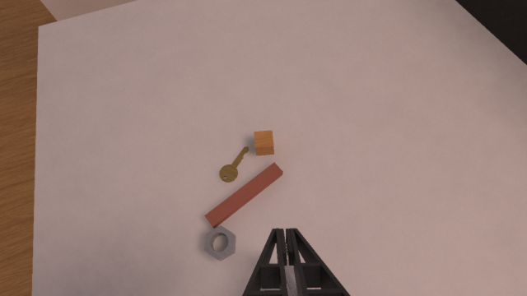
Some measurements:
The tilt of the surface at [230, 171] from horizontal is 1°.
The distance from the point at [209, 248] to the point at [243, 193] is 7 centimetres.
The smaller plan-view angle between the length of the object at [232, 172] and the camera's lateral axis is 66°.
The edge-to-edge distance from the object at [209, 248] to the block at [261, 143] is 10 centimetres.
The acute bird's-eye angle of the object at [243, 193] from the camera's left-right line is 39°.
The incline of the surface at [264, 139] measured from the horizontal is 0°.
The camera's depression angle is 63°.
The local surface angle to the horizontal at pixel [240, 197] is 1°.
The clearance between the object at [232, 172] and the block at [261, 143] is 1 centimetre.
